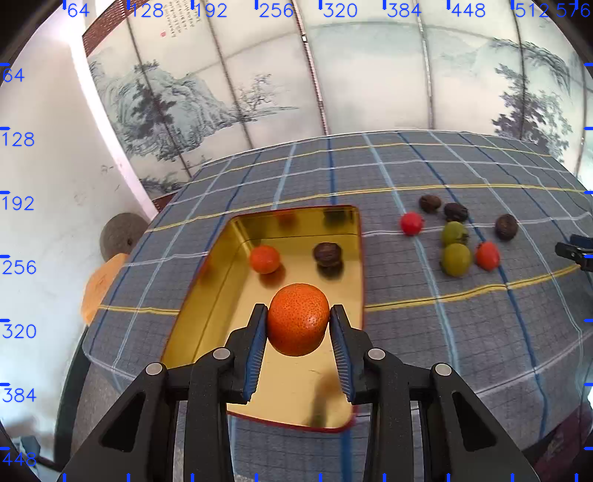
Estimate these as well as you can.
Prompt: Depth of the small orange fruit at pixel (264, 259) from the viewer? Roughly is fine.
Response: Approximately 265 millimetres.

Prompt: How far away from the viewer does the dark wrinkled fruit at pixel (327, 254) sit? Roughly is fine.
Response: Approximately 256 millimetres.

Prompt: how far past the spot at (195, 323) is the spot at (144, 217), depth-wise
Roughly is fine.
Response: Approximately 1358 millimetres.

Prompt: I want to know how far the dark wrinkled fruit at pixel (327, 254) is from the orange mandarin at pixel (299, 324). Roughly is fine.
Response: Approximately 161 millimetres.

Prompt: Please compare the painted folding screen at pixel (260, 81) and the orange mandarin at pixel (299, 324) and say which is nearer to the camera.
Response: The orange mandarin.

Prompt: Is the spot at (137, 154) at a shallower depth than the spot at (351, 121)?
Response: No.

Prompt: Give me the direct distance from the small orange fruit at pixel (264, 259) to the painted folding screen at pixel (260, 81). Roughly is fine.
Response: Approximately 1021 millimetres.

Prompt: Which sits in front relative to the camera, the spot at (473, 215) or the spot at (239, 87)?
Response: The spot at (473, 215).

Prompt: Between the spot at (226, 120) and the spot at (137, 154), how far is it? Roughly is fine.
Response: Approximately 769 millimetres.

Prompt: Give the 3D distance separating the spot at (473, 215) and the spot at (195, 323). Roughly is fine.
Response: Approximately 409 millimetres.

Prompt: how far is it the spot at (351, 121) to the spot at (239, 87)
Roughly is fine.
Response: Approximately 608 millimetres.

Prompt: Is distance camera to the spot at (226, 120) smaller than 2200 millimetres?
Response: Yes.

